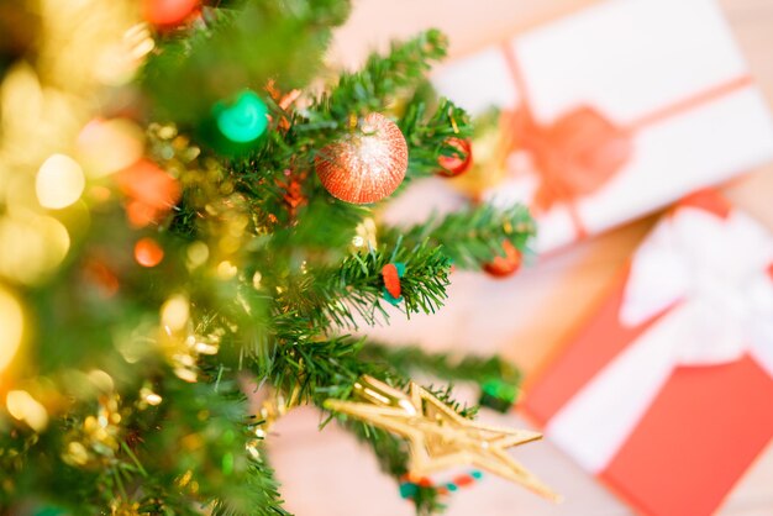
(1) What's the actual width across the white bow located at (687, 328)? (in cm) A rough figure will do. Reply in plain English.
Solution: My estimate is 12cm.
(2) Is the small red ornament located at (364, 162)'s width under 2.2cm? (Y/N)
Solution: N.
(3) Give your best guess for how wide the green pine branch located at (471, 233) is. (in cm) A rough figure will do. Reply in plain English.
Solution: Just about 3cm.
